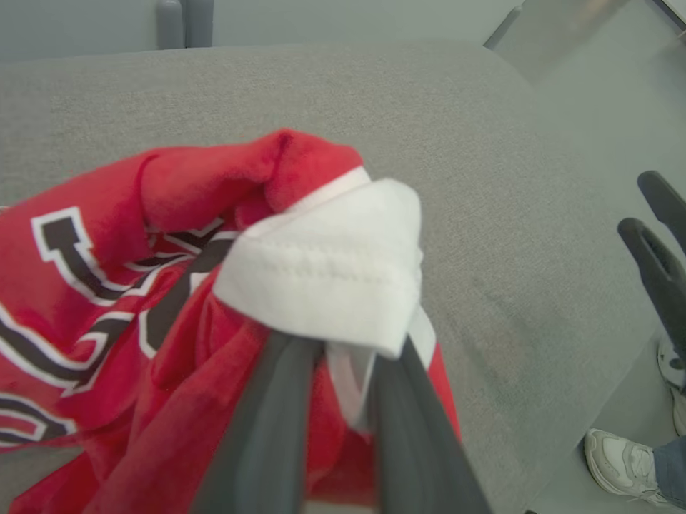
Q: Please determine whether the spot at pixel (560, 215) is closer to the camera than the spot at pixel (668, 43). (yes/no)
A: Yes
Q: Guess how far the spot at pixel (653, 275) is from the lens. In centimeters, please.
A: 14.7
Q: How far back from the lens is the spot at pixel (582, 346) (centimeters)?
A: 37.0
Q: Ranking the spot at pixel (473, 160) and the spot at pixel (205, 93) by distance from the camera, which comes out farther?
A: spot at pixel (473, 160)
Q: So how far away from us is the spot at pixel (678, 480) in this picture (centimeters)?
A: 68.0
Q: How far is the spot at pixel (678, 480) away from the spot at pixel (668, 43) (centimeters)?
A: 325.9
